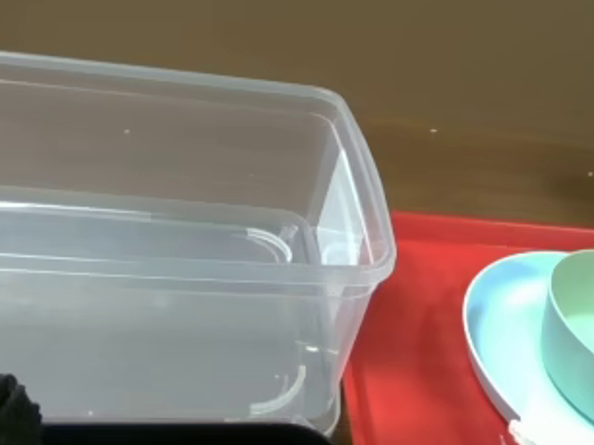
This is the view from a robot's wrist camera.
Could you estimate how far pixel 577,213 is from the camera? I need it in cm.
52.3 cm, roughly.
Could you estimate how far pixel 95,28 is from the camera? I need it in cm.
56.4 cm, roughly.
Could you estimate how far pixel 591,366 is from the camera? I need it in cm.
29.8 cm, roughly.
